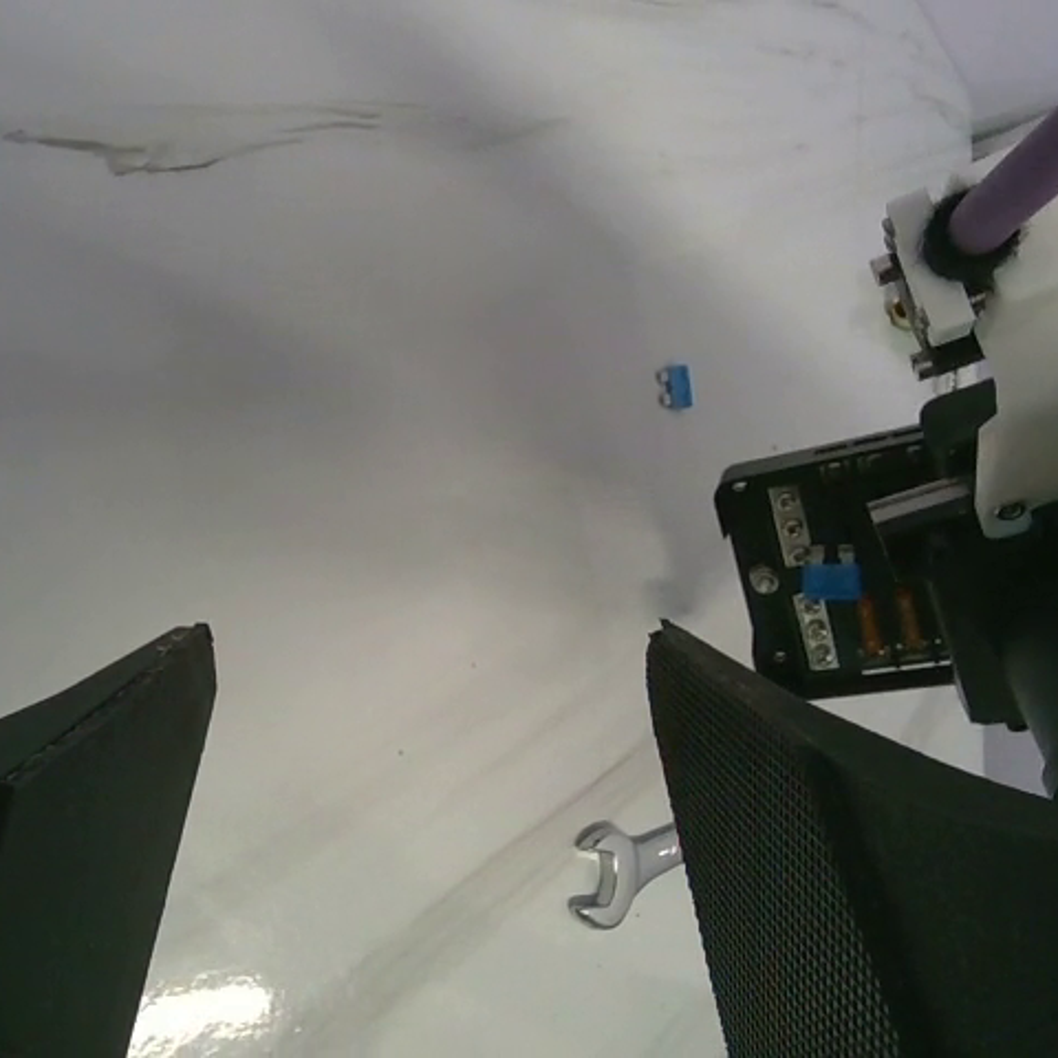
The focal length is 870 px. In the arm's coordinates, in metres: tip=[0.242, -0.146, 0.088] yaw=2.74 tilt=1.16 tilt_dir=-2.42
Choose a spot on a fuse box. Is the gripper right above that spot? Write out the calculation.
Fuse box: at (792, 613)
Spot straight below the gripper: (167, 630)
Offset right in the picture ≈ 0.205 m
Offset up in the picture ≈ 0.003 m
Picture right, in the arm's axes = (cos(yaw), sin(yaw)) = (cos(2.74), sin(2.74)) = (-0.920, 0.391)
Picture up, in the arm's axes = (-sin(yaw), cos(yaw)) = (-0.391, -0.920)
Move = offset right × picture right + offset up × picture up = 0.205 × (-0.920, 0.391) + 0.003 × (-0.391, -0.920) = (-0.190, 0.077) m
New position = tip + move = (0.242, -0.146) + (-0.190, 0.077) = (0.052, -0.069) m
Distance to move = √((-0.190)² + 0.077²) = 0.205 m
Lined up (within 0.02 m)? 0.205 ≥ 0.02, so no
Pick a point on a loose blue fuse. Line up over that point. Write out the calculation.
Loose blue fuse: at (673, 386)
Spot straight below the gripper: (167, 630)
Offset right in the picture ≈ 0.227 m
Offset up in the picture ≈ 0.101 m
Picture right, in the arm's axes = (cos(yaw), sin(yaw)) = (cos(2.74), sin(2.74)) = (-0.920, 0.391)
Picture up, in the arm's axes = (-sin(yaw), cos(yaw)) = (-0.391, -0.920)
Move = offset right × picture right + offset up × picture up = 0.227 × (-0.920, 0.391) + 0.101 × (-0.391, -0.920) = (-0.248, -0.004) m
New position = tip + move = (0.242, -0.146) + (-0.248, -0.004) = (-0.006, -0.150) m
Distance to move = √((-0.248)² + (-0.004)²) = 0.248 m
Already lined up (within 0.02 m)? 0.248 ≥ 0.02, so no
